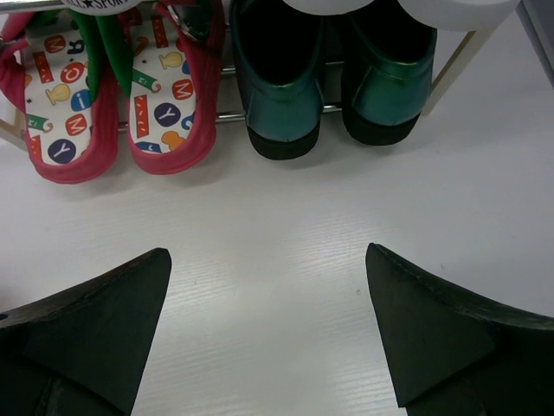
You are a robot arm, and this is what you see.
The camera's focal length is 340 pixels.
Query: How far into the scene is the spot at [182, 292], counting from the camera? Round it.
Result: 35 cm
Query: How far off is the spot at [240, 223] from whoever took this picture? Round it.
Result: 36 cm
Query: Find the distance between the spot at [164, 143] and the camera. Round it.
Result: 31 cm
